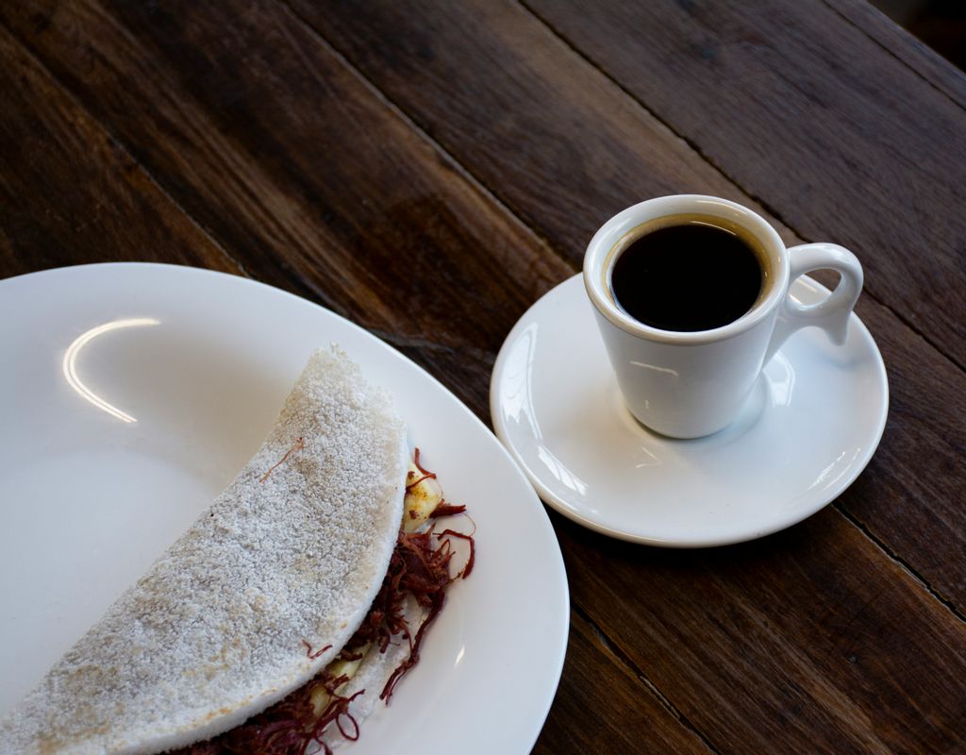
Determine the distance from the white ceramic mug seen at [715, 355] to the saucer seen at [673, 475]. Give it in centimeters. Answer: 5.2 centimeters.
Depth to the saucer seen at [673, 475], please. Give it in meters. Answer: 0.447 meters.
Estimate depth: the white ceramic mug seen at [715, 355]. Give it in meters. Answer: 0.410 meters.
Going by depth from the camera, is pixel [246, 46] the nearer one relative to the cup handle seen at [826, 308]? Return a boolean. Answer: False
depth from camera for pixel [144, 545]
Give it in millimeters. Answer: 451 millimeters.
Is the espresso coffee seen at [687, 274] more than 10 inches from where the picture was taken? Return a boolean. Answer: True
